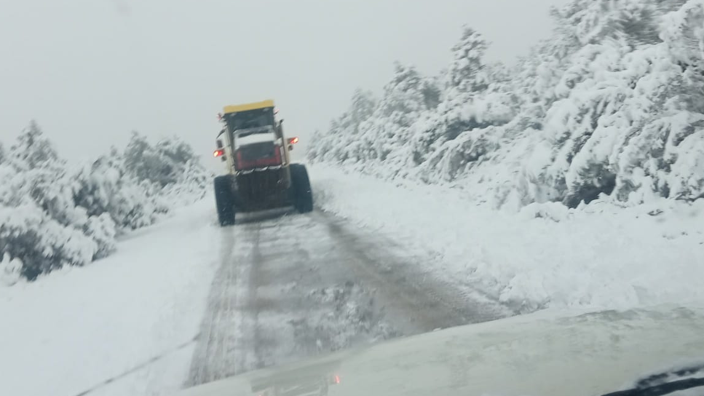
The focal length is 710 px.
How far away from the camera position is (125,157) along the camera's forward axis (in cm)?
1959

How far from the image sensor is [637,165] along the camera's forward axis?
31.0ft

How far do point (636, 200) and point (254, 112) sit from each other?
9.45 metres

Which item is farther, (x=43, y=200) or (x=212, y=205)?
(x=212, y=205)

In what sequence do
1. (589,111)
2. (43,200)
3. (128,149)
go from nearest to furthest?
(589,111)
(43,200)
(128,149)

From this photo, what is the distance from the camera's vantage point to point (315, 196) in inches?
768

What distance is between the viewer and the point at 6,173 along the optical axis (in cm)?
1250

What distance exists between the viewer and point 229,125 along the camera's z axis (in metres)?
16.4

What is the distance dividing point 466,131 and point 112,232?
314 inches

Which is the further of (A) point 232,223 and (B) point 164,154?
(B) point 164,154

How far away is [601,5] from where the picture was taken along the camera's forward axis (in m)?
11.8

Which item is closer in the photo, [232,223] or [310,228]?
[310,228]

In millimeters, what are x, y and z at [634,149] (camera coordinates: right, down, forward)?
(3704, -642, 9356)

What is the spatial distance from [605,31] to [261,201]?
8.12 metres

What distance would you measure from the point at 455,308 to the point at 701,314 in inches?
109

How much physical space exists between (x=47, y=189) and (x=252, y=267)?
572cm

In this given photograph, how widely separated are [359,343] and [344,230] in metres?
6.44

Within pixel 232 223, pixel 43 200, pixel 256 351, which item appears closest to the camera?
pixel 256 351

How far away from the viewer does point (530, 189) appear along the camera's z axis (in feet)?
37.3

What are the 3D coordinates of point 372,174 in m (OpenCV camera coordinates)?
(0.62, -0.71, 21.74)

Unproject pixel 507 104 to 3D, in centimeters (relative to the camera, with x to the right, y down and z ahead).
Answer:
(344, -208, 1578)

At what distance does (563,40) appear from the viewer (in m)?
13.5

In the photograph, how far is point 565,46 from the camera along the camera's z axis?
13.4 meters
